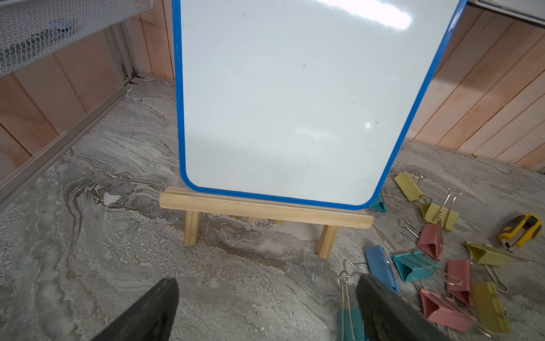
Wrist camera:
- How should the TCP move, along its own three axes, to reach the whiteboard at pixel column 303, row 79 in m? Positive means right and up and forward.
= 0.030, 0.082, 0.111
- Which is the shorter reach from the fingertips, the wooden easel or the blue clip at pixel column 409, row 262?
= wooden easel
